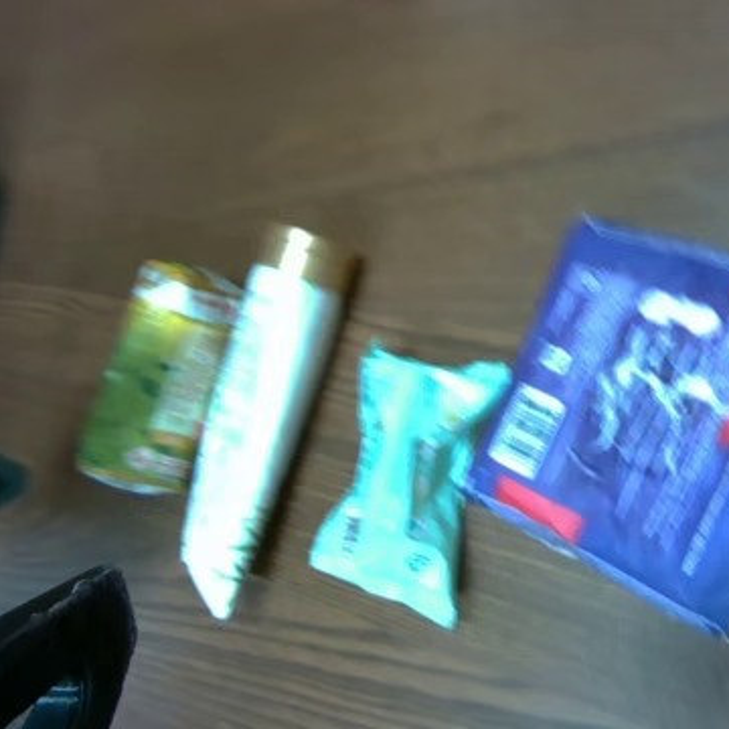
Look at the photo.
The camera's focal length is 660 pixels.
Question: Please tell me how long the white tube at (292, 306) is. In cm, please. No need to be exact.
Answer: ~21 cm.

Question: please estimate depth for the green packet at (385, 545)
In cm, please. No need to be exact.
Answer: ~31 cm.

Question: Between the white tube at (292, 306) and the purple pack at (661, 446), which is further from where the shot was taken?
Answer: The white tube.

